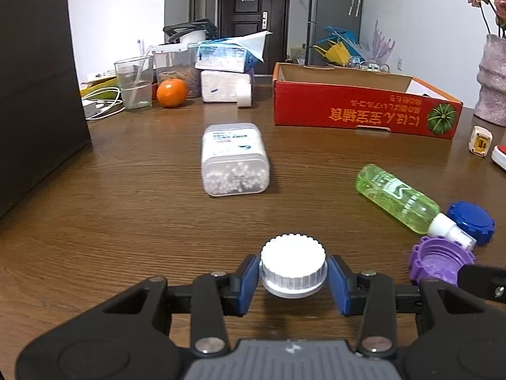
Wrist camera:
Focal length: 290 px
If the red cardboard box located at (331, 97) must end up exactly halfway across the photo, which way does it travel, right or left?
left
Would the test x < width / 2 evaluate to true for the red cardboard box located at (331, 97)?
no
